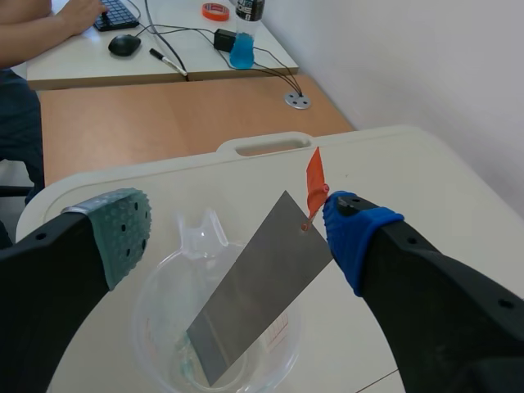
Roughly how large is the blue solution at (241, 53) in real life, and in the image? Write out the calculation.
Physical span ≈ 8.9 cm
Edge pixels: (241, 33), (241, 68)
Span in pixels = 68 − 33 = 35 px
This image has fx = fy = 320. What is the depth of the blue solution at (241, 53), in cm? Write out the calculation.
Depth = focal length × physical span ÷ span in pixels = 320 × 8.9 ÷ 35 = 81.4 cm
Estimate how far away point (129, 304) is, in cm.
25.7
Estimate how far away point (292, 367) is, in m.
0.254
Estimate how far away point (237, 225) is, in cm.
32.5
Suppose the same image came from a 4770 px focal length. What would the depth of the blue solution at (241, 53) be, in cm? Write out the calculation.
Depth = focal length × physical span ÷ span in pixels = 4770 × 8.9 ÷ 35 = 1212.9 cm
